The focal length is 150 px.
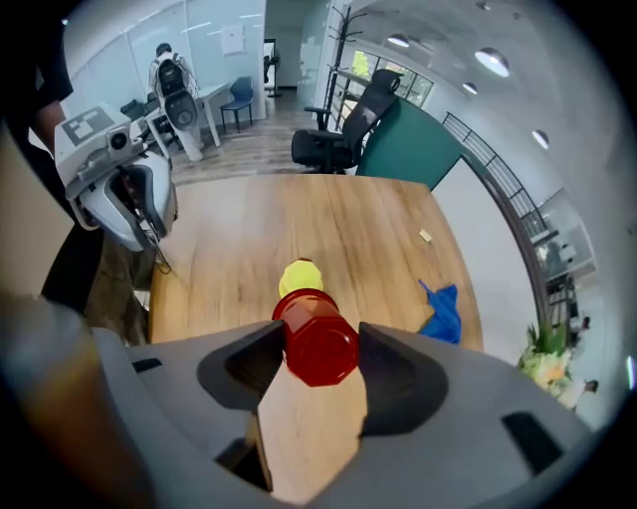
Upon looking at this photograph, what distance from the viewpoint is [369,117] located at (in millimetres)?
796

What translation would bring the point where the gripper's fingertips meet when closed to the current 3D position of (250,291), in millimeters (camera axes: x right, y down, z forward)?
(-150, 35, 200)

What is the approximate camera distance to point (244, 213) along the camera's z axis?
379 millimetres

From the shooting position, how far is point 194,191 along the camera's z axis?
38.4 centimetres

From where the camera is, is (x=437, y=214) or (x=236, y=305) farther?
(x=437, y=214)

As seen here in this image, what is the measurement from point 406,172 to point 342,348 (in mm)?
931

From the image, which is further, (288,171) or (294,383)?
(288,171)

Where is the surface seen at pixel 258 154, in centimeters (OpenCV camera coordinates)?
(-78.4, -120.8, 158.8)

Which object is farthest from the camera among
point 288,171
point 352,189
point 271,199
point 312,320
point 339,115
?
point 339,115

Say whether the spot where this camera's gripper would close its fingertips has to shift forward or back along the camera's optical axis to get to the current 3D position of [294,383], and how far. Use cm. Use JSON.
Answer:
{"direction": "forward", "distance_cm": 14.0}

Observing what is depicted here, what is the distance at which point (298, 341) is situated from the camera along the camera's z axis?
0.08 metres

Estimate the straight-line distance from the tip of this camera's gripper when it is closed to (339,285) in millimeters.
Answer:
244

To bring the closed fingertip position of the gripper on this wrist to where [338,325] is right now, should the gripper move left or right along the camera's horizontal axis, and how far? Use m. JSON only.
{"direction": "right", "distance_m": 0.018}

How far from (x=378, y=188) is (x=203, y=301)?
24.59 inches

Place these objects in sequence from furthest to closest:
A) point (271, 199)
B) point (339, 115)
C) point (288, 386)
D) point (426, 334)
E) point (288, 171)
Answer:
point (339, 115), point (288, 171), point (271, 199), point (426, 334), point (288, 386)

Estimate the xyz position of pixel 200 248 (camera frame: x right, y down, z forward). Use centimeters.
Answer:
(-31.0, -1.0, 32.3)

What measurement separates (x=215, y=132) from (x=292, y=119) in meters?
1.37

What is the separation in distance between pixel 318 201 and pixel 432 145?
64.6cm

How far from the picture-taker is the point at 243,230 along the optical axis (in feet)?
1.18

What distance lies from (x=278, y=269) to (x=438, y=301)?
0.43 m

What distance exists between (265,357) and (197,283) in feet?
1.13

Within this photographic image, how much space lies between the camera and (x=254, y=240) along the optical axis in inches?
13.96

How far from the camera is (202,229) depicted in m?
0.34

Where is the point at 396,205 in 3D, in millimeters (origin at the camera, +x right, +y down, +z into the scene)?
(262, -162, 478)

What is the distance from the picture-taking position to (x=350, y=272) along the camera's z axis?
0.36 m

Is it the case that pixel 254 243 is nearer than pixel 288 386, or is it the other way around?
pixel 288 386

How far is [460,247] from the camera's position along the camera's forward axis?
1.494 ft
